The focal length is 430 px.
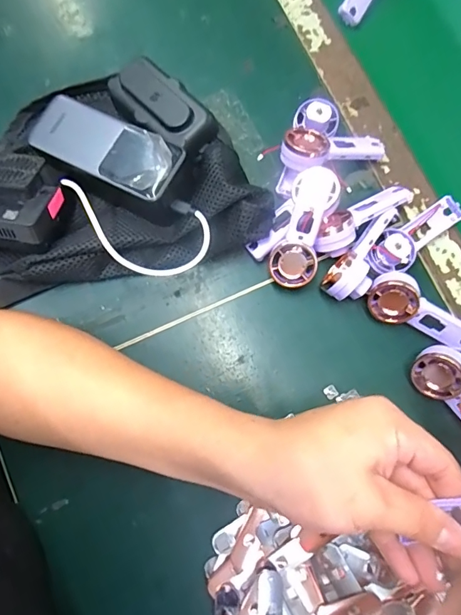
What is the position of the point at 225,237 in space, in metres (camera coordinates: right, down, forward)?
(-0.005, -0.059, 0.366)

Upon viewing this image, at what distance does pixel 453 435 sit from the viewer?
35.5 centimetres

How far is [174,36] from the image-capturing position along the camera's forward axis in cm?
43.1

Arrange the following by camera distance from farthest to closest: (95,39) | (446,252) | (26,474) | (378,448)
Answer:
1. (95,39)
2. (446,252)
3. (26,474)
4. (378,448)

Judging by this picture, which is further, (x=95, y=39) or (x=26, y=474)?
(x=95, y=39)

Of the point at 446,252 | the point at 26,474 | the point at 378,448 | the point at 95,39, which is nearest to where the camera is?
the point at 378,448

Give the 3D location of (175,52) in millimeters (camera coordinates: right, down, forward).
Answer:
(-54, -251, 430)

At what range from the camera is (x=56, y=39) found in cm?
43.6

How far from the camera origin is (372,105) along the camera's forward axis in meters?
0.422

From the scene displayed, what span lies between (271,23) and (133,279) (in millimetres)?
292

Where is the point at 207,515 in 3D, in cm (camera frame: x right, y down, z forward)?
(-1.9, 16.9, 34.4)

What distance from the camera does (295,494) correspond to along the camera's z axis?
23.9 centimetres

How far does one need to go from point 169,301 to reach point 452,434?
0.264 meters

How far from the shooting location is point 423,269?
1.267 feet

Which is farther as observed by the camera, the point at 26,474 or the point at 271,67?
the point at 271,67

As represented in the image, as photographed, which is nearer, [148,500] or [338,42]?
[148,500]

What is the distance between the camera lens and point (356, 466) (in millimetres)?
241

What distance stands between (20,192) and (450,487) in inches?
14.51

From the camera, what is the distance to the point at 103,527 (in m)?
0.347

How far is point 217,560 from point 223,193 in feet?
0.967

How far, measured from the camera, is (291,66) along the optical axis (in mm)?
428

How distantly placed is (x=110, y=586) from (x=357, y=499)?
22.3cm

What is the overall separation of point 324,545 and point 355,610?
0.050 m
